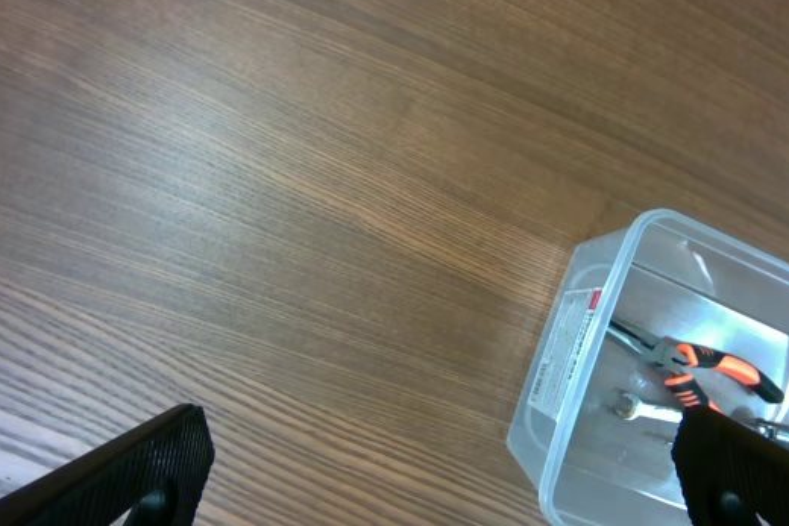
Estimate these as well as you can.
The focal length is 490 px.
### Where is the black-and-orange handle at pixel x=707, y=358 left-right relative to the gripper fingers, and how far?
A. 0.195 m to the right
B. 0.195 m to the left
A

### What's the approach-axis offset to the black-and-orange handle at pixel x=707, y=358 from the fingertips?
A. 0.047 m
B. 0.225 m
C. 0.102 m
D. 0.495 m
B

